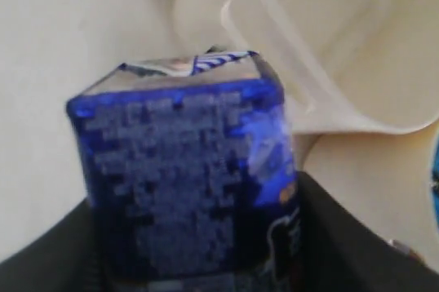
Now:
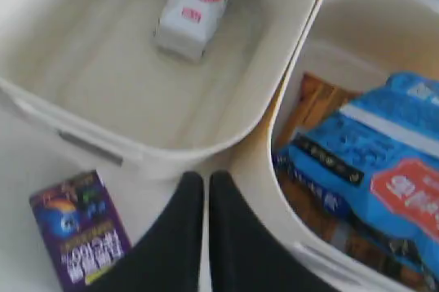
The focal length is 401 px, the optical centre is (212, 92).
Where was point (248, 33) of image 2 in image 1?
[364, 33]
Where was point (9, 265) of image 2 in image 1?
hidden
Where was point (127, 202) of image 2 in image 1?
hidden
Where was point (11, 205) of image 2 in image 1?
hidden
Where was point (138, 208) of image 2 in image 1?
hidden
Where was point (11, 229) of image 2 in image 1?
hidden
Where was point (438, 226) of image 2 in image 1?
out of view
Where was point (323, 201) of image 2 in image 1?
hidden
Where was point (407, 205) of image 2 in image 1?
out of view
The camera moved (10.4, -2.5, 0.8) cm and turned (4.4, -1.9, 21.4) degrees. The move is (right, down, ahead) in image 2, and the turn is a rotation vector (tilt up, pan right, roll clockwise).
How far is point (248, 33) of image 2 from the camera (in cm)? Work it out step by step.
Same point in image 1: (364, 33)
Lens distortion: small
Corrected for the turn = (364, 33) rotated by (-4.4, 1.9, -21.4) degrees = (350, 9)
Parallax in x = 350 - 248 = 102 px
Pixels from centre = 350 - 212 = 138 px
Depth = (focal length * move right - pixels from centre * move ahead) / parallax = (401 * 10.4 - 138 * 0.8) / 102 = (4170.4 - 110.4) / 102 = 4060 / 102 = 39.8 cm
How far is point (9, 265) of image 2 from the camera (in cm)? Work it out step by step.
Same point in image 1: hidden, so can't triangulate
Estimated depth ≈ 28.8 cm
